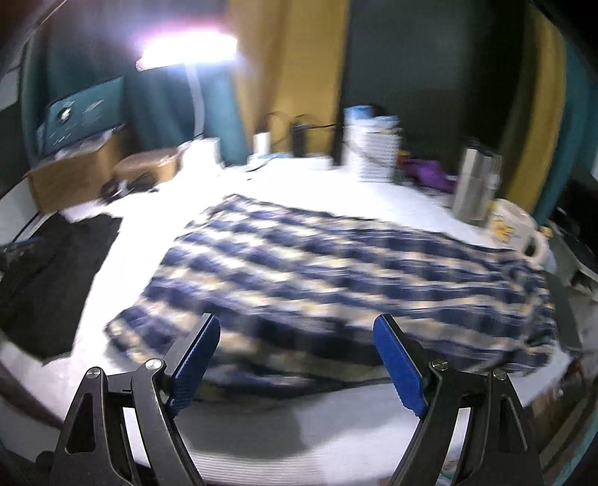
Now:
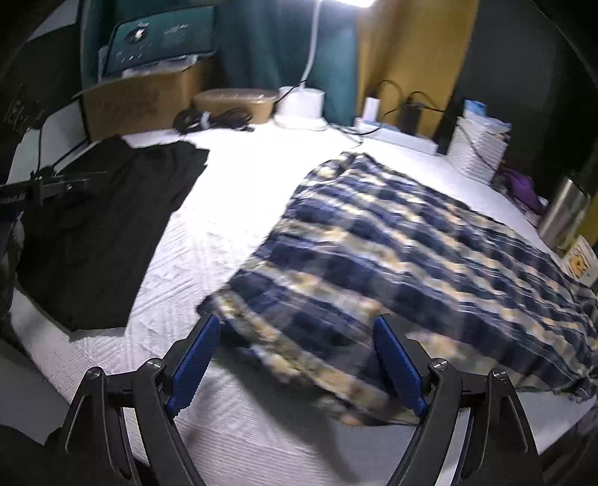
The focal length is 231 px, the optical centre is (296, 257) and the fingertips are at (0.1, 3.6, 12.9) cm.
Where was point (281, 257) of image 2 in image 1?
[151, 293]
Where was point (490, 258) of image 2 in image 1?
[341, 258]
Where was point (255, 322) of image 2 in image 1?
[130, 334]
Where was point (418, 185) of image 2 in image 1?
[281, 209]
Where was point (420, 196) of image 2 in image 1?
[277, 219]
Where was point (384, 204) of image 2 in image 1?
[235, 236]
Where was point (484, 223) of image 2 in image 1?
[350, 225]
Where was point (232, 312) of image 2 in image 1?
[120, 330]
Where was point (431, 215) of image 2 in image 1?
[279, 235]
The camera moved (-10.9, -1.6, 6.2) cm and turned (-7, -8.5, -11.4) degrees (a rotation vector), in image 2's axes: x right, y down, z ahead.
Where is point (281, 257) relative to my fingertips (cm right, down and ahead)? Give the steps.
Same point in image 1: (151, 293)
Lens distortion: too large to triangulate
Depth by eye ≈ 16.4 cm
Right of the camera = (x − centre x) × depth ÷ focal length = (281 − 296) × 16.4 ÷ 231 = -1.1 cm
Down from the camera = (y − centre y) × depth ÷ focal length = (257 − 257) × 16.4 ÷ 231 = 0.0 cm
From the fingertips = (right, down, depth) − fingertips = (-1.1, 0.0, 16.4) − (0.1, 3.6, 12.9) = (-1.2, -3.6, 3.5) cm
Between the fingers? no
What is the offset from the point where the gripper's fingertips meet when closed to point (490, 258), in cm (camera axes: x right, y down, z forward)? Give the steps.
Same point in image 1: (341, 258)
Lens distortion: too large to triangulate
Depth by eye ≈ 17.1 cm
Right of the camera ≈ 19.5 cm
Down from the camera ≈ 0.1 cm
From the fingertips = (right, down, depth) − fingertips = (19.5, 0.1, 17.1) − (0.1, 3.6, 12.9) = (19.4, -3.5, 4.2) cm
Between the fingers? no
